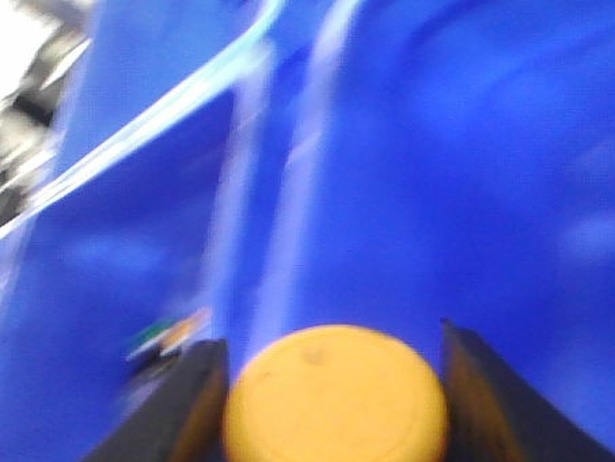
<question>I need to know which of the surface at column 542, row 417 and the surface at column 112, row 207 is farther from the camera.</question>
<answer>The surface at column 112, row 207</answer>
<question>The surface at column 599, row 445 and the surface at column 402, row 12: how much farther off is the second one in cm?</question>
<answer>16.5 centimetres</answer>
<question>How far is the surface at column 113, row 250 from the surface at column 112, row 207 in cm?</question>
<answer>12.9 centimetres</answer>
<question>How much deeper does the surface at column 113, row 250 sit in the image than the surface at column 554, row 400 in cm?</question>
<answer>37.8 centimetres</answer>
<question>Range to the surface at column 584, row 80 in cm?</question>
<answer>26.4 centimetres</answer>
<question>How far are the surface at column 584, row 80 and the surface at column 554, row 400 from each other in cm?</question>
<answer>13.6 centimetres</answer>
<question>dist the surface at column 599, row 445 to the surface at column 402, row 12 in cm?</question>
<answer>19.6 centimetres</answer>
